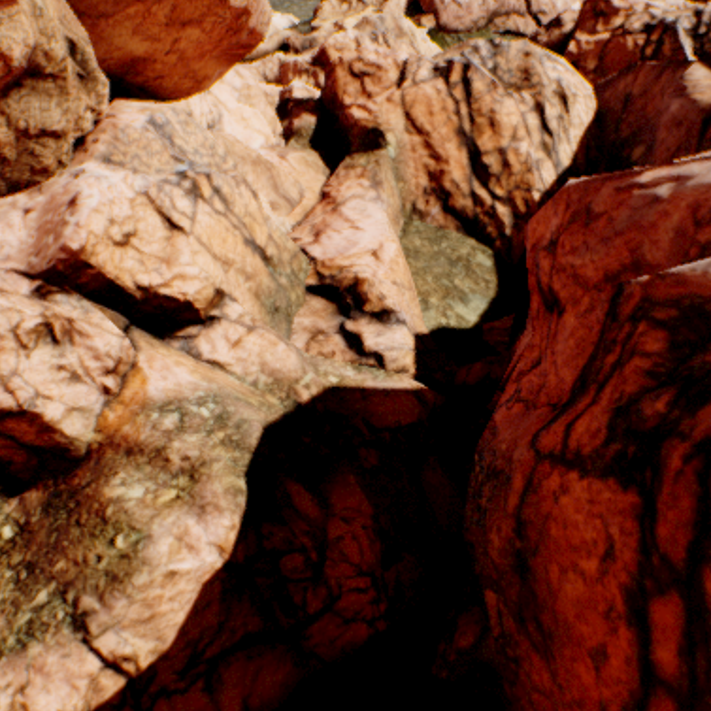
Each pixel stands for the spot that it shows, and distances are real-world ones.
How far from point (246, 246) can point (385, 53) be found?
15.2 meters

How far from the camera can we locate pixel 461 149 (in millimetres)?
25249

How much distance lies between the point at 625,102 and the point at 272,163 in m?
16.2

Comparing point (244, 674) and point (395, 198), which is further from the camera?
point (395, 198)

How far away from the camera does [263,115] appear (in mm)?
27447

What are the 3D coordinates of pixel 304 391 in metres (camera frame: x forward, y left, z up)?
(15.35, 1.23, -0.96)

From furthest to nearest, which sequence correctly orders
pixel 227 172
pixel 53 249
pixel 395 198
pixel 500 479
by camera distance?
pixel 395 198, pixel 227 172, pixel 53 249, pixel 500 479

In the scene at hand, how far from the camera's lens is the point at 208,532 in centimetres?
1145

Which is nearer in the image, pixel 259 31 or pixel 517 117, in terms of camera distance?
pixel 259 31

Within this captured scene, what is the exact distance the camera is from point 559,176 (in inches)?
1005

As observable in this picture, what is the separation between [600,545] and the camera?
22.2 ft

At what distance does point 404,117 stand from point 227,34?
31.1ft

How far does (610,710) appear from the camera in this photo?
628 centimetres

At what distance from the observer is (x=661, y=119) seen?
72.6 feet

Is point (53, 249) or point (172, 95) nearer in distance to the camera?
point (53, 249)

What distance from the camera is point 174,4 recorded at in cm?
1668

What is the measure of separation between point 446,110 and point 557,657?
22.6 meters

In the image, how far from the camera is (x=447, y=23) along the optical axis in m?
36.5

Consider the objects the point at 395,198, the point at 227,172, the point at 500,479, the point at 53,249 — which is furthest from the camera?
the point at 395,198

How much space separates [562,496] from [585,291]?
3617 mm

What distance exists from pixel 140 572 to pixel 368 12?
35.8 meters

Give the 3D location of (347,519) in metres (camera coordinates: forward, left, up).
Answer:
(12.51, 0.13, -3.49)

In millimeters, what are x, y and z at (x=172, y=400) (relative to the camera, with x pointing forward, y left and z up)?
(13069, 3814, -1015)
